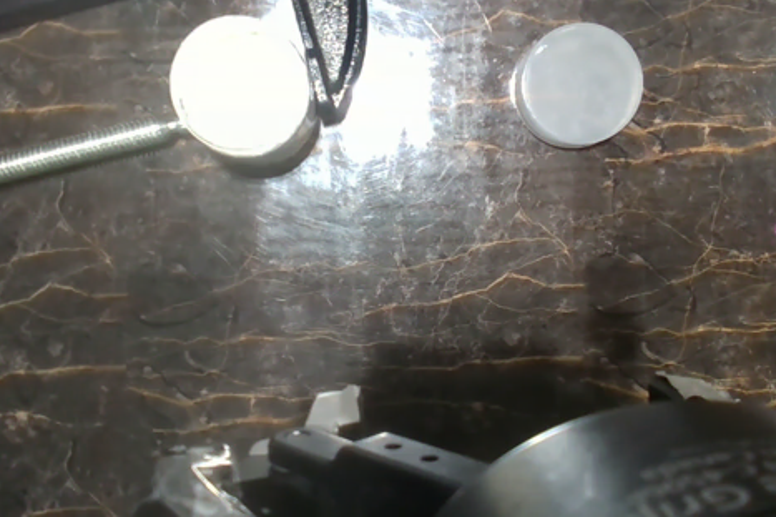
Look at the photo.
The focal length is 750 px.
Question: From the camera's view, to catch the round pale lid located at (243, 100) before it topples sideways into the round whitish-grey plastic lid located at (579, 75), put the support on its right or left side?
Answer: right

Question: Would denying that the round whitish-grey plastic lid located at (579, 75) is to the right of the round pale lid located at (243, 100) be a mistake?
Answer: yes

